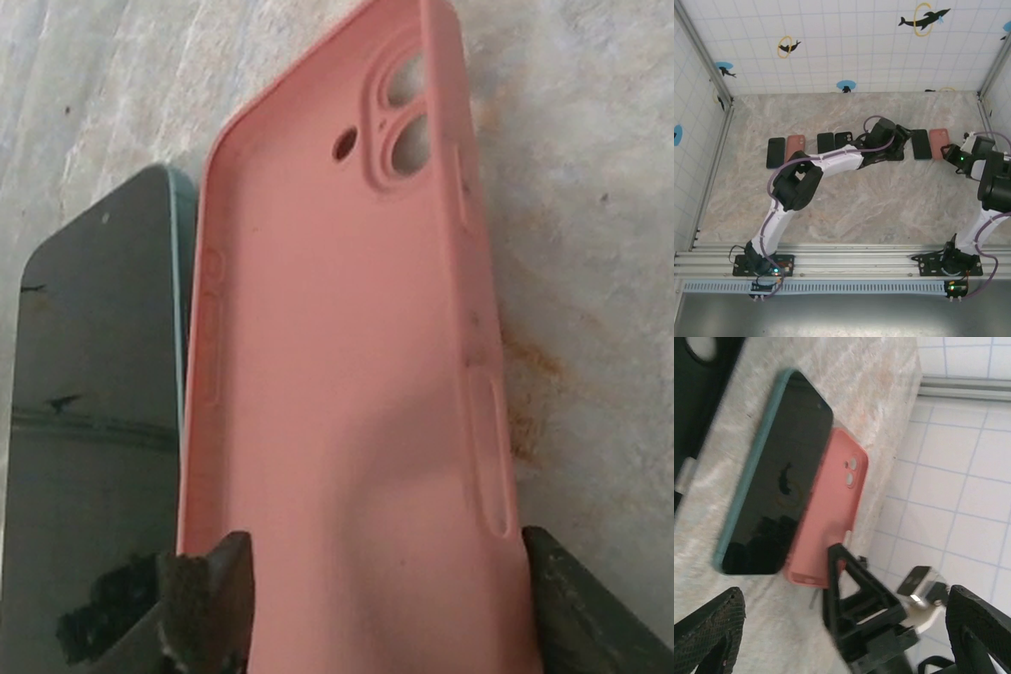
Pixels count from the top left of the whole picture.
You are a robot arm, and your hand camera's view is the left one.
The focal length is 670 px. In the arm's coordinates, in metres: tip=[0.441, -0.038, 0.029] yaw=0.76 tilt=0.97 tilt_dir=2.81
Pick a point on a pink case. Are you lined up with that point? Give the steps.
Pink case: pixel (332, 388)
Going straight down, the gripper lands at: (405, 566)
Gap right in the picture ~ -0.016 m
Gap up in the picture ~ 0.031 m
Picture right, in the arm's axes = (cos(yaw), sin(yaw)) = (cos(0.76), sin(0.76)) = (0.725, 0.689)
Picture up, in the arm's axes = (-sin(yaw), cos(yaw)) = (-0.689, 0.725)
Move = gap right * picture right + gap up * picture up = -0.016 * (0.725, 0.689) + 0.031 * (-0.689, 0.725) = (-0.033, 0.011) m
Target = tip + move = (0.441, -0.038) + (-0.033, 0.011) = (0.408, -0.027) m
Distance to move = sqrt((-0.033)**2 + 0.011**2) = 0.035 m
Lined up (within 0.02 m)? 0.035 >= 0.02, so no
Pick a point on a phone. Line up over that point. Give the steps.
Phone: pixel (93, 423)
Going straight down, the gripper lands at: (405, 566)
Gap right in the picture ~ -0.092 m
Gap up in the picture ~ 0.034 m
Picture right, in the arm's axes = (cos(yaw), sin(yaw)) = (cos(0.76), sin(0.76)) = (0.725, 0.689)
Picture up, in the arm's axes = (-sin(yaw), cos(yaw)) = (-0.689, 0.725)
Move = gap right * picture right + gap up * picture up = -0.092 * (0.725, 0.689) + 0.034 * (-0.689, 0.725) = (-0.090, -0.039) m
Target = tip + move = (0.441, -0.038) + (-0.090, -0.039) = (0.351, -0.077) m
Distance to move = sqrt((-0.090)**2 + (-0.039)**2) = 0.098 m
Lined up already (within 0.02 m)? 0.098 >= 0.02, so no
